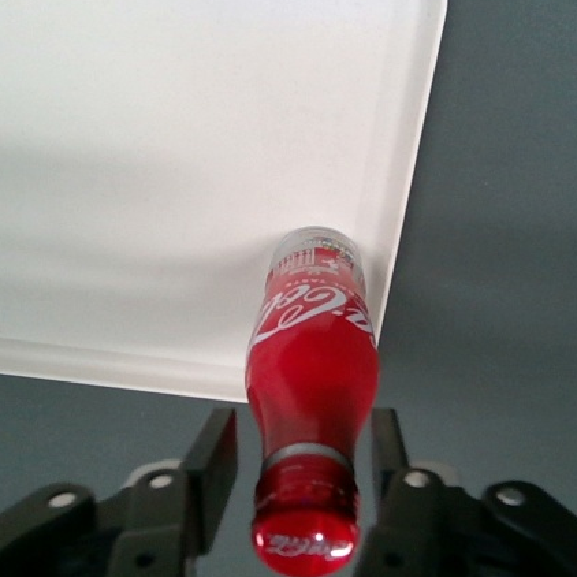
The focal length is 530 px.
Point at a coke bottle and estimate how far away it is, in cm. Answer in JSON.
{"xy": [311, 380], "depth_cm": 16.9}
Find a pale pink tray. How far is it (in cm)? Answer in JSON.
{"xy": [90, 134], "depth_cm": 27.6}
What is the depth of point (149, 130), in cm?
27.6
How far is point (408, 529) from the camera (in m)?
0.086
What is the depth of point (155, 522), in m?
0.092
